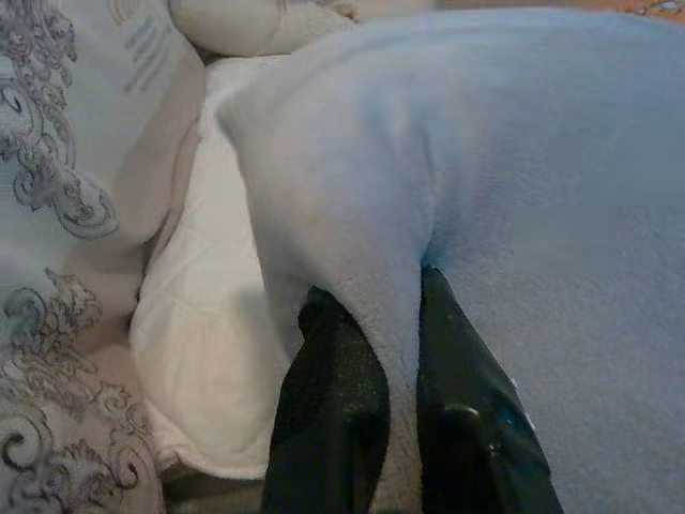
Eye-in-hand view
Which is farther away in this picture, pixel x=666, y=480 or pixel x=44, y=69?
pixel x=44, y=69
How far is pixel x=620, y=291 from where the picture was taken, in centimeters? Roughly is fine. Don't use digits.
ten centimetres
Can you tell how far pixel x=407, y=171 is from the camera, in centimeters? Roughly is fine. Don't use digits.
nine centimetres
